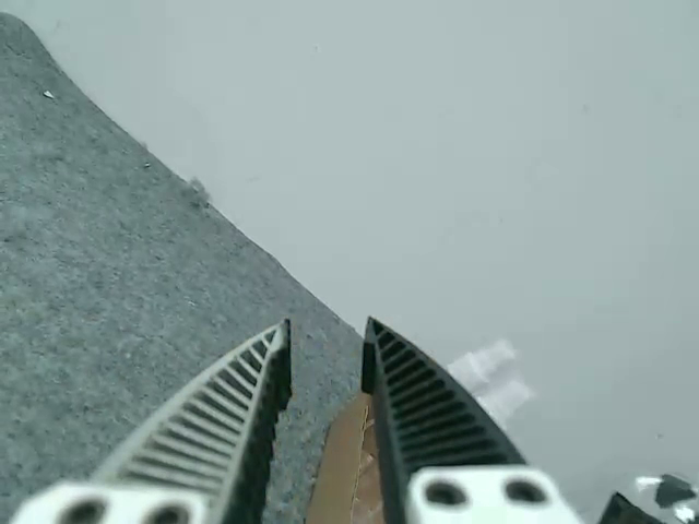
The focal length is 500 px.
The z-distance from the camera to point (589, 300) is 46.1 centimeters.
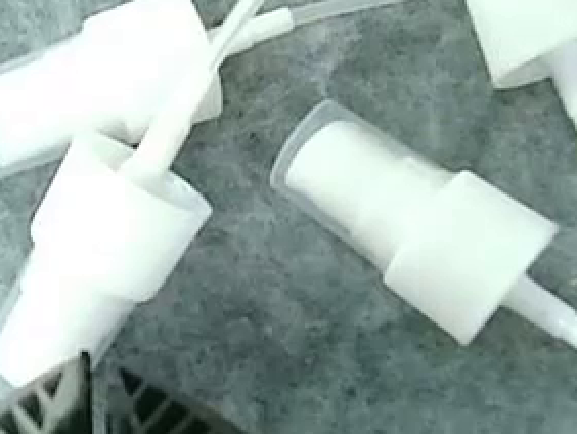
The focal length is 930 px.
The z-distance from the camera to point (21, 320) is 13.5 centimeters.
